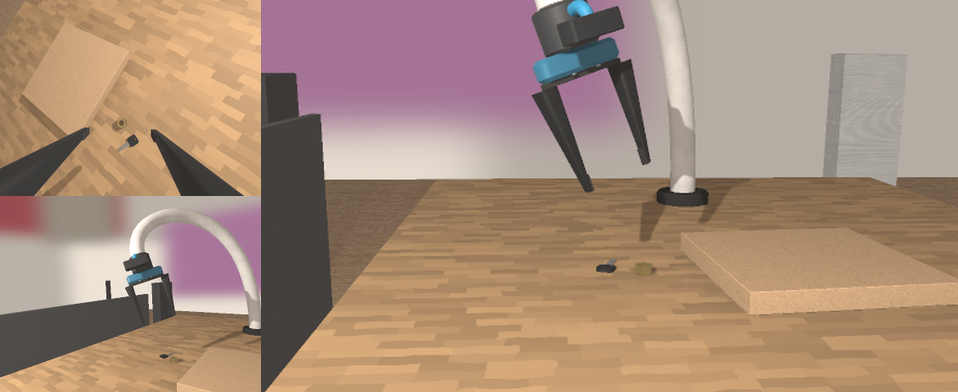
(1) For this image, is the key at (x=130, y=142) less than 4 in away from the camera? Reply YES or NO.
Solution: NO
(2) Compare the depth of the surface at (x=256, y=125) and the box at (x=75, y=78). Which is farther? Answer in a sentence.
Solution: It would be the box at (x=75, y=78).
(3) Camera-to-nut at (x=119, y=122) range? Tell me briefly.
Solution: Maybe 10.3 in.
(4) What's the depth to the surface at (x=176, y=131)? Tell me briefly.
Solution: About 9.3 in.
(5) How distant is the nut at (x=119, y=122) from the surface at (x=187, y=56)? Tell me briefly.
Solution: Best guess: 8.3 in.
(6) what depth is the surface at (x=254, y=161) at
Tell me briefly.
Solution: 7.8 in from the camera.
